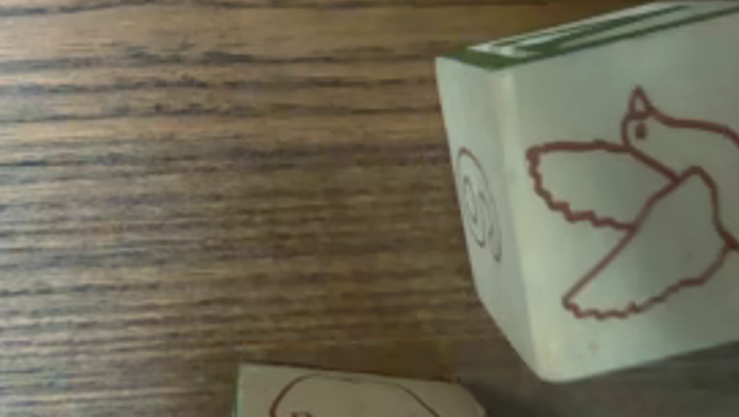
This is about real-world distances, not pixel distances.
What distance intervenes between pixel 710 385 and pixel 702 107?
0.055 m

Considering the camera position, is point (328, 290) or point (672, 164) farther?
point (328, 290)

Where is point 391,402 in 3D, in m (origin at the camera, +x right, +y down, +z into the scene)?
(0.003, 0.023, 0.104)

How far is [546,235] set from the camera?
3.18 inches

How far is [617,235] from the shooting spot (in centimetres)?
8.1

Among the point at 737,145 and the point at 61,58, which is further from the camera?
the point at 61,58

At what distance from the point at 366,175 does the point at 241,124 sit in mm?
16

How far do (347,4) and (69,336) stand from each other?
0.174 feet

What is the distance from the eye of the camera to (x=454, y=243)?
112 mm

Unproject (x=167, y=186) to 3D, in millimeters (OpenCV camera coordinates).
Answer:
(-24, -2, 107)

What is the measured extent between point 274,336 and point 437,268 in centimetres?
2.3

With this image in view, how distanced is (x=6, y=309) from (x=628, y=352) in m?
0.074

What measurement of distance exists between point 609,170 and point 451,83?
0.024m

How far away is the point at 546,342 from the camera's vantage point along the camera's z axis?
0.083 metres

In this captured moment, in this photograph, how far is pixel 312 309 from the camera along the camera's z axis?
0.367 feet

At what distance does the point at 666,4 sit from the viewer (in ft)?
0.338

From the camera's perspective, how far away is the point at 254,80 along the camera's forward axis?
0.106 metres

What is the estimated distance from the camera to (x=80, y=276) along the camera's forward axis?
108 mm

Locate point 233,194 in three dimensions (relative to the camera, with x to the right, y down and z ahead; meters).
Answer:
(-0.017, -0.001, 0.108)

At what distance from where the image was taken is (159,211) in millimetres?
107

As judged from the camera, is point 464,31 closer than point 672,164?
No
